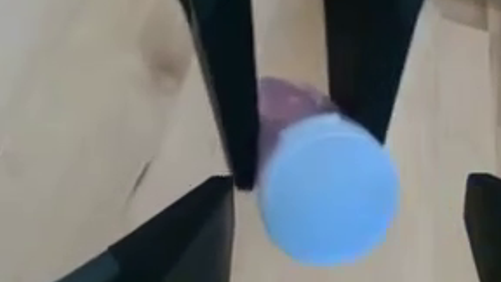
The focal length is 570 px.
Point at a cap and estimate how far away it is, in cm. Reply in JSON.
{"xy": [324, 192], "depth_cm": 10.2}
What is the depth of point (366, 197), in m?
0.10
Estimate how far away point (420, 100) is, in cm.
44.2
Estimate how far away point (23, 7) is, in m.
0.41
